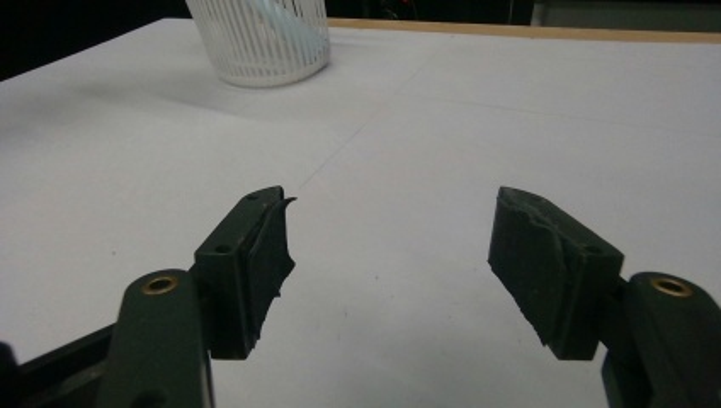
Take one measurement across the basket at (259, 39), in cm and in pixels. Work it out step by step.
Physical span ≈ 11.5 cm
Edges: (204, 44), (329, 44)
Span in the image = 329 - 204 = 125 px
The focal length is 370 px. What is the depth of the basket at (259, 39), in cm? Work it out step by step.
Distance = focal length · physical span / span in the image = 370 · 11.5 / 125 = 34.0 cm
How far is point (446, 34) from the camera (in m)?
0.402
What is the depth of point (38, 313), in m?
0.182
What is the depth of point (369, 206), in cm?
21.1
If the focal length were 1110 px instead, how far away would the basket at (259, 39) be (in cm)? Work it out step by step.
Distance = focal length · physical span / span in the image = 1110 · 11.5 / 125 = 102.1 cm
